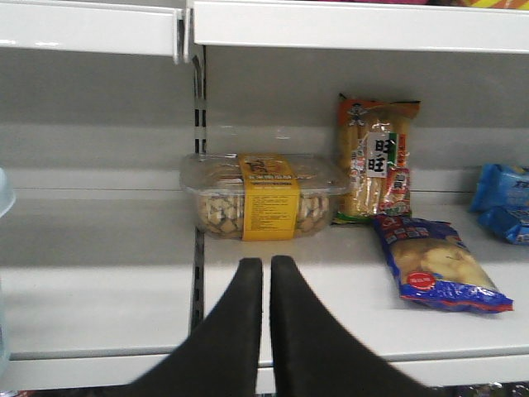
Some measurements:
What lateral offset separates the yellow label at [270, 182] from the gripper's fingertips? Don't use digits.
right: thirteen millimetres

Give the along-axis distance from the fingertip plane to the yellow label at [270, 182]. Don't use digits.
four hundred fifteen millimetres

